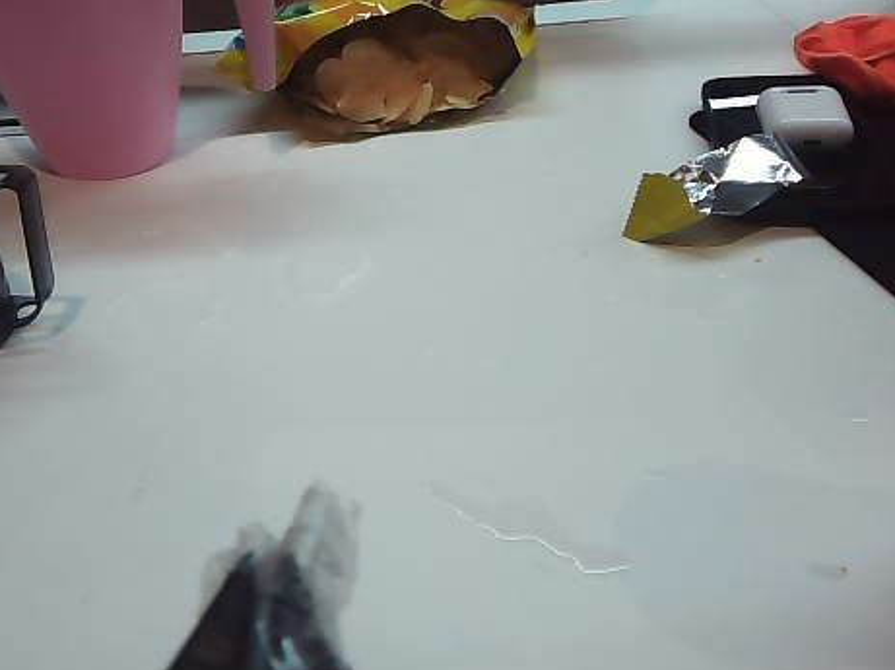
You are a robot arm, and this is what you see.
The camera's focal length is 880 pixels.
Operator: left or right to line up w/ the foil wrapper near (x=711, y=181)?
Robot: Right, no doubt.
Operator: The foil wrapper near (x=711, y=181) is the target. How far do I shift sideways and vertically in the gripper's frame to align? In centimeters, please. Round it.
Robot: Move the gripper 18 cm right and 13 cm down.
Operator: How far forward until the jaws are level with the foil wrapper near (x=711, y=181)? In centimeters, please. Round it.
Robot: 33 cm in the pointing direction.
